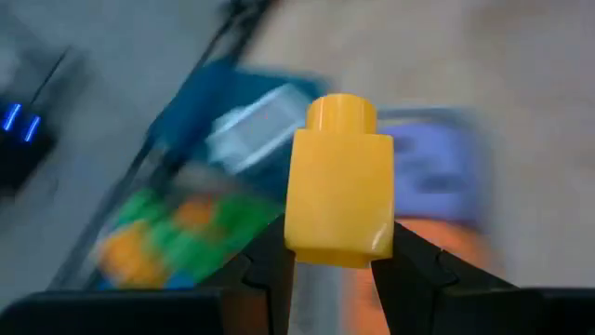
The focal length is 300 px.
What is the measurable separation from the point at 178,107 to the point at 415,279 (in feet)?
1.232

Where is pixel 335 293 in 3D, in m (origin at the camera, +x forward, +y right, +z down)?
(0.271, 0.032, 0.110)

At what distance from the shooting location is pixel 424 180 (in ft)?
0.703

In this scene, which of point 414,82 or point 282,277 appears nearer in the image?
point 282,277

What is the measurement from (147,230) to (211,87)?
21.9 centimetres

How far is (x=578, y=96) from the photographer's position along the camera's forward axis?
0.302m

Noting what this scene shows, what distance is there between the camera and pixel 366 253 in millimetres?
79

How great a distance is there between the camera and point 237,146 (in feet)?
1.020

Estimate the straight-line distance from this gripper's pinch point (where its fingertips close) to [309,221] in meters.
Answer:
0.029

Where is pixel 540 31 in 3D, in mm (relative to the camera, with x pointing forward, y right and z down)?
(356, 287, -167)

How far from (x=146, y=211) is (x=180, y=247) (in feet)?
0.210

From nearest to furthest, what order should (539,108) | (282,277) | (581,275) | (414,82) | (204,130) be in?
(282,277) → (581,275) → (539,108) → (414,82) → (204,130)

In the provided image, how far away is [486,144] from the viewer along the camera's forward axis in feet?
0.993

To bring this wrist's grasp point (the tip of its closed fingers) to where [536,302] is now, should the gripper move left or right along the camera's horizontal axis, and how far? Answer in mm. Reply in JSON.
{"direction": "right", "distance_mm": 19}

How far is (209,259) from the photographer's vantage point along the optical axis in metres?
0.241

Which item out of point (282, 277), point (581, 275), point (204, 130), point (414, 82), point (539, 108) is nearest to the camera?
point (282, 277)

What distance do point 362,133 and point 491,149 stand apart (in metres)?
0.271

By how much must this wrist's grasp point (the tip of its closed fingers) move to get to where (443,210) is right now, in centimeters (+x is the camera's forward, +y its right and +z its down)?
(9.3, 8.7, 0.8)

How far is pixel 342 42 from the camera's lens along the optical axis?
44.0cm

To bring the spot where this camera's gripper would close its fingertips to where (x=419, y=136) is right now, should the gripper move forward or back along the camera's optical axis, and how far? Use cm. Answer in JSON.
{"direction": "forward", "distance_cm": 12.3}

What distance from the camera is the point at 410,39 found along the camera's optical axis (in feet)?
1.334

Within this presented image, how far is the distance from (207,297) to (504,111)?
369 mm

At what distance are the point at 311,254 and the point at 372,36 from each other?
1.374ft

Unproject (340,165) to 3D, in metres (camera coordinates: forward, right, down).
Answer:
(0.087, 0.012, -0.002)

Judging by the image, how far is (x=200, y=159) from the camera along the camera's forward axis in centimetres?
31.9

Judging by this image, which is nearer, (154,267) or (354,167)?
(354,167)

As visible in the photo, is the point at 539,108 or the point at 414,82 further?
the point at 414,82
